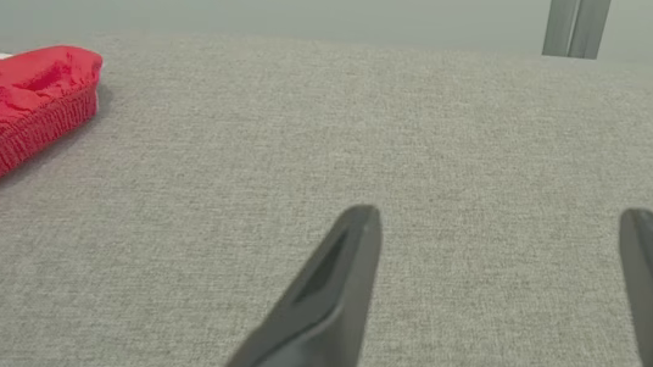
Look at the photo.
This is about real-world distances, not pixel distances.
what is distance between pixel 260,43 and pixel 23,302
Close to 26.5 cm.
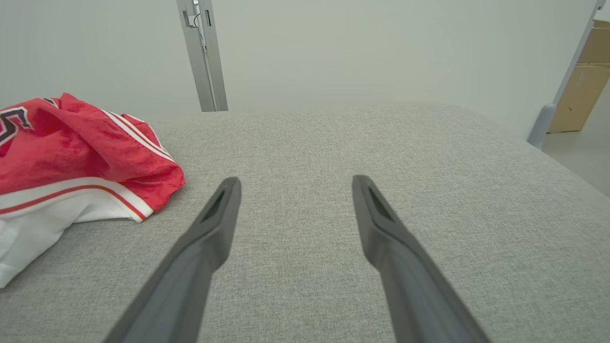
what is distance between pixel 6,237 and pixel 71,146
Close to 7.9 cm.
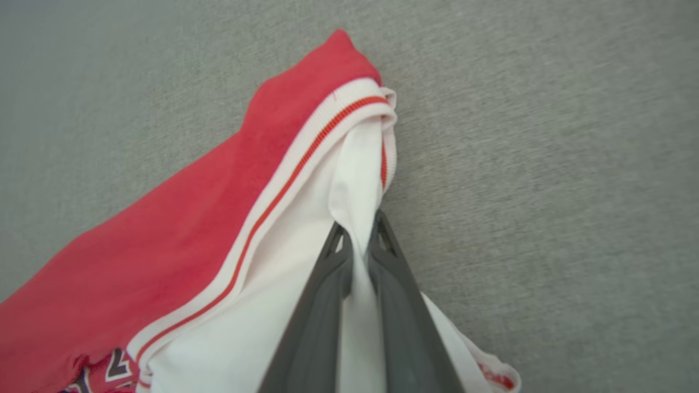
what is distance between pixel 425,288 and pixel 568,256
Close to 5.6 cm.
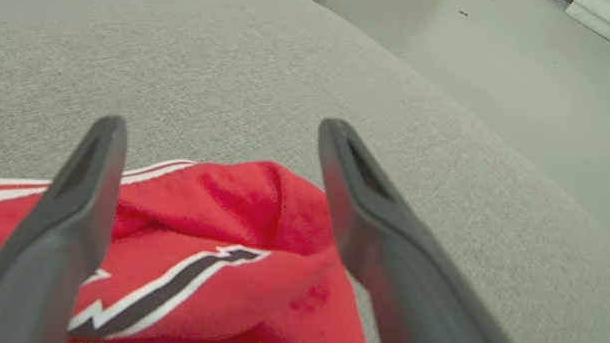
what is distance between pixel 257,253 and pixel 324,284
Close to 2.9 cm.
